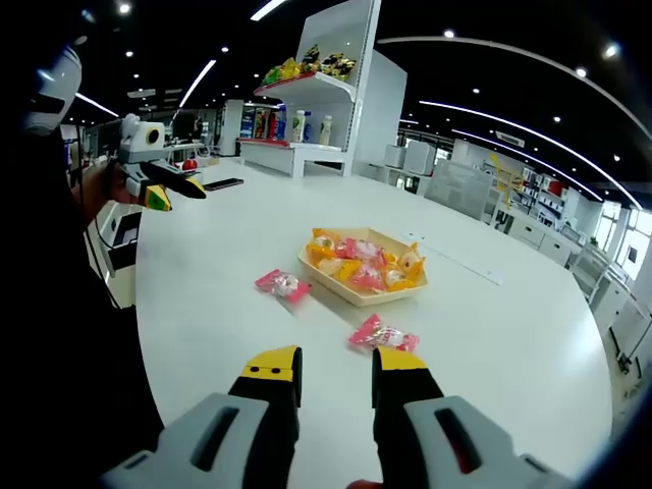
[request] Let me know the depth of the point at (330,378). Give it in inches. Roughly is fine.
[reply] From where the picture was taken, the point at (330,378) is about 7in away.
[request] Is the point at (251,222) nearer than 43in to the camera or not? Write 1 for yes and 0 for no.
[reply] 1
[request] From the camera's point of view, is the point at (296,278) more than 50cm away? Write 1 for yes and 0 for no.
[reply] 0
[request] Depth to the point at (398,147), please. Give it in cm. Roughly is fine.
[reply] The point at (398,147) has a depth from the camera of 245cm.
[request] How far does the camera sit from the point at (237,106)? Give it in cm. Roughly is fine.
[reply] The camera sees the point at (237,106) at a depth of 536cm.
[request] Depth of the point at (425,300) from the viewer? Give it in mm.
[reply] The range from the camera to the point at (425,300) is 309mm.
